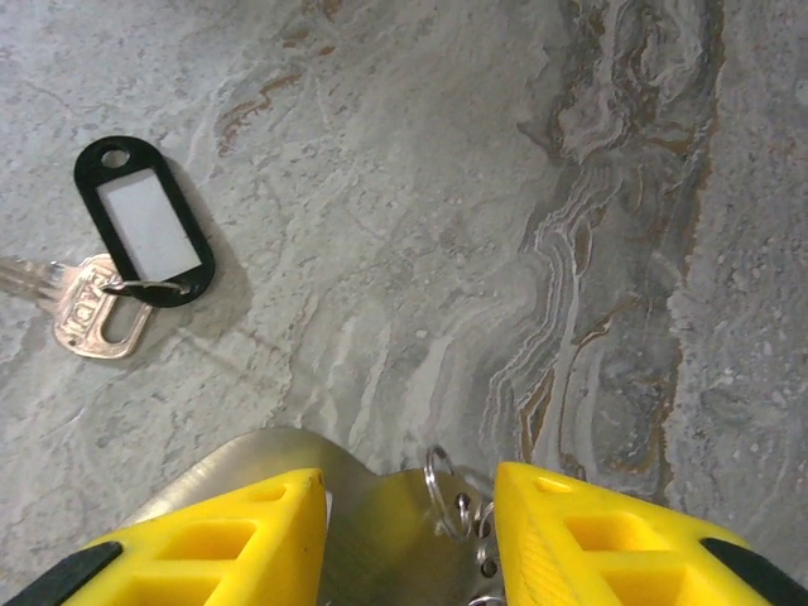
Operator: Is the key at pixel (139, 227) still farther away than 2.5 cm along the line the tool tip is pointing? Write 1 for yes and 0 for no.
Robot: 1
Operator: Say whether the arm needs to shift left or right to align with the key at pixel (139, 227).
Robot: Left
Operator: What's the vertical misalignment between the gripper heading and the key at pixel (139, 227), seen in the wrist cam in cm?
Robot: Up: 3.7 cm
